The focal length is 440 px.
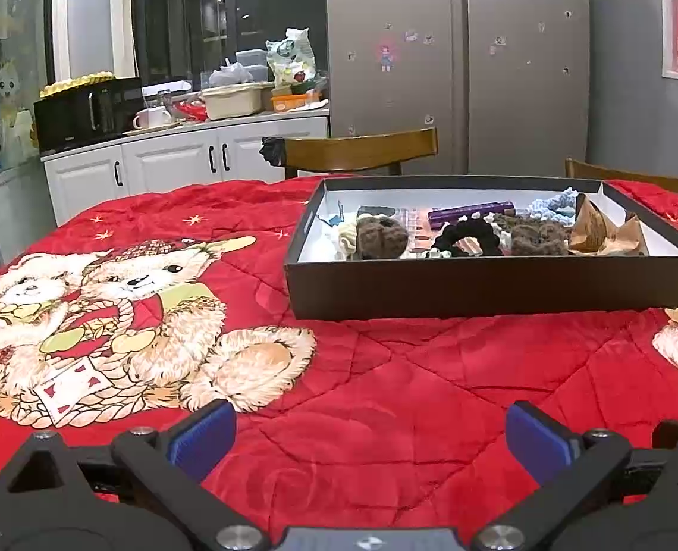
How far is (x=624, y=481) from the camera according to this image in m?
0.075

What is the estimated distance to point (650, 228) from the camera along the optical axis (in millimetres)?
345

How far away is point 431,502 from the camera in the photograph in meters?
0.158

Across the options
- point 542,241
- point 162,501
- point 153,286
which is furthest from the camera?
point 153,286

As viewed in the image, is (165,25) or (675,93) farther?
(165,25)

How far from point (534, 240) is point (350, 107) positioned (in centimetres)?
118.8

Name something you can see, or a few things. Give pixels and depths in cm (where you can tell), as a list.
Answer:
- black scrunchie [468,237]
- red quilted bear-print cloth [402,392]: 22.1 cm
- black box [492,291]: 27.1 cm
- brown crocheted scrunchie [382,237]: 29.0 cm

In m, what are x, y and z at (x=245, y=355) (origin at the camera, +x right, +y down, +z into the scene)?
(-0.056, 0.047, 0.258)

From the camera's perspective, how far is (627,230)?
0.909 ft

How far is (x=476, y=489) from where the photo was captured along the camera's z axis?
0.527ft

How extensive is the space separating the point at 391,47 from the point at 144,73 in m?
1.479

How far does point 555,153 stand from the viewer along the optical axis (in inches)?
55.88

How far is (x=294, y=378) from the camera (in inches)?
9.27

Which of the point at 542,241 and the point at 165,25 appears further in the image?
the point at 165,25

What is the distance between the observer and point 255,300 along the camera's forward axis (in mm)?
321

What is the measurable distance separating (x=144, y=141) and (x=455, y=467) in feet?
6.303

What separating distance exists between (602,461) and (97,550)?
0.092 m

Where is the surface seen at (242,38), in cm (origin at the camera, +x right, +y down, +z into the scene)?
(-49.9, -119.4, 198.5)
